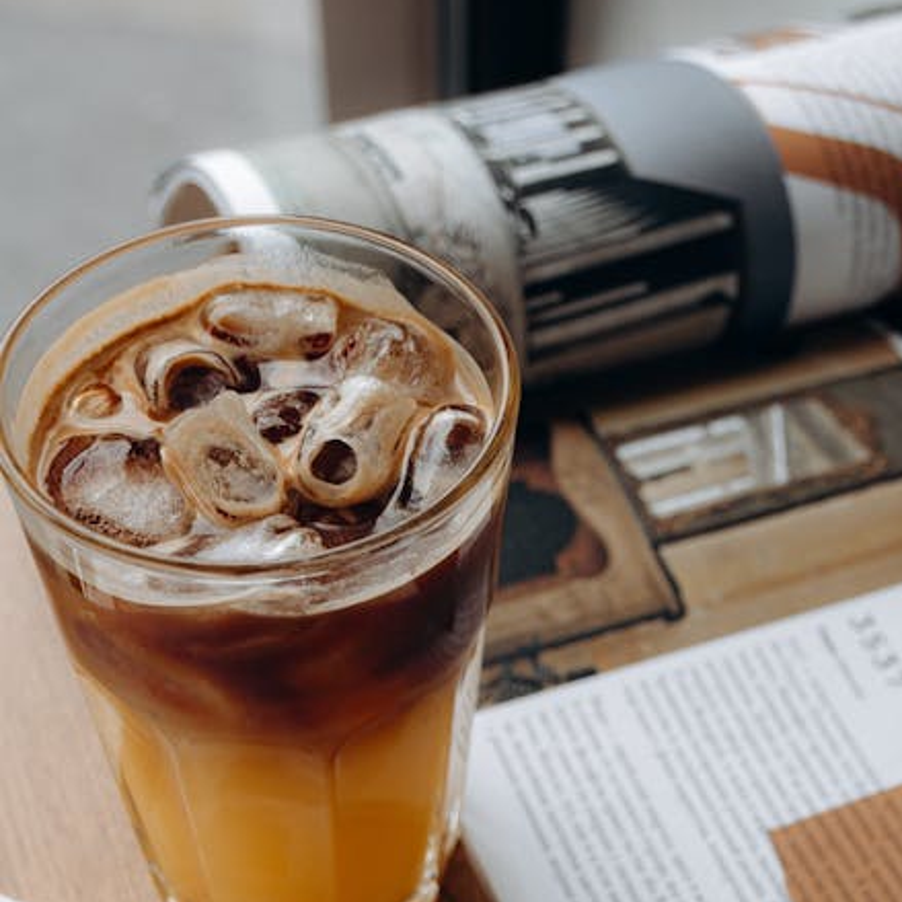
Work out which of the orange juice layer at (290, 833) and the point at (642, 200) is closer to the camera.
The orange juice layer at (290, 833).

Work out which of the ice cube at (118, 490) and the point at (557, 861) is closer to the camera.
The ice cube at (118, 490).

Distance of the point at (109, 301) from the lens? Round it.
45 cm.

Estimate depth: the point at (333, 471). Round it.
43 cm.

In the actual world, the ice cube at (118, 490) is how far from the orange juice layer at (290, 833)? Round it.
8 cm.

